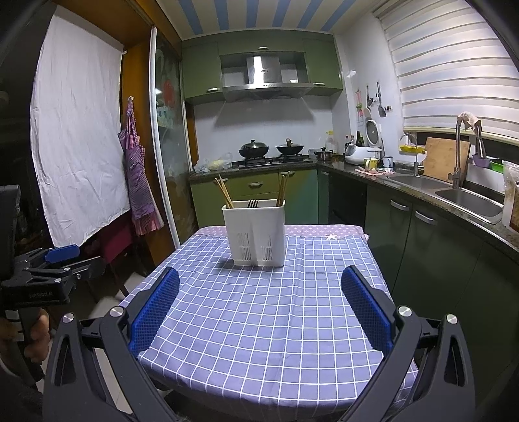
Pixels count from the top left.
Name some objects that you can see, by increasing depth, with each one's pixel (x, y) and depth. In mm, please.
stainless steel sink: [424, 183], 831 mm
yellow mug: [370, 163], 1136 mm
purple checkered apron: [141, 201], 1289 mm
white rice cooker: [354, 154], 1504 mm
stainless steel range hood: [265, 80], 1819 mm
black wok: [253, 149], 1977 mm
black wok: [290, 148], 2008 mm

